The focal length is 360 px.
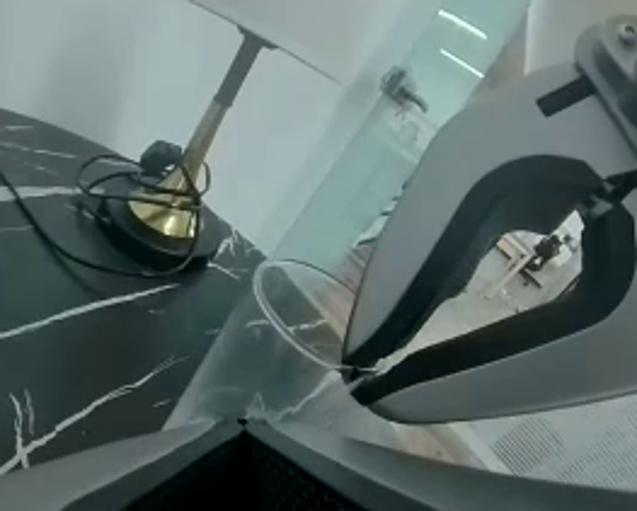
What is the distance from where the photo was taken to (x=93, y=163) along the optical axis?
0.358 meters

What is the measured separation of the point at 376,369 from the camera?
0.388ft

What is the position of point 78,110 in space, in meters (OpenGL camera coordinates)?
(-0.338, 0.212, -0.427)

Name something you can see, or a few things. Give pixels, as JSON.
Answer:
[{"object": "clear plastic cup", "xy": [287, 320]}]

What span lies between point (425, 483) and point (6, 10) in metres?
0.536

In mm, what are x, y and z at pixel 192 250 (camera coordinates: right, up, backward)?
(-115, 4, -320)

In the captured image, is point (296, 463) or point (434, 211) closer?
point (296, 463)

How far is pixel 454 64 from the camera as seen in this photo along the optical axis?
1.204 meters

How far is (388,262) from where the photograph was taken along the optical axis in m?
0.111

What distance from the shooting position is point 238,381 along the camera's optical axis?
121mm

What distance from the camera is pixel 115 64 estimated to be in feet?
1.405

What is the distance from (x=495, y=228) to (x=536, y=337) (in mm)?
38

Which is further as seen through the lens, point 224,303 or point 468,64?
point 468,64

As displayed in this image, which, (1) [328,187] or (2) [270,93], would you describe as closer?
(2) [270,93]

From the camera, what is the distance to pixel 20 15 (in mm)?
287

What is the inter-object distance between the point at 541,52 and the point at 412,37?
2.684 metres

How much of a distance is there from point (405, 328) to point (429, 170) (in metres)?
0.048

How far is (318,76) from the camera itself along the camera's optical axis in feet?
2.462
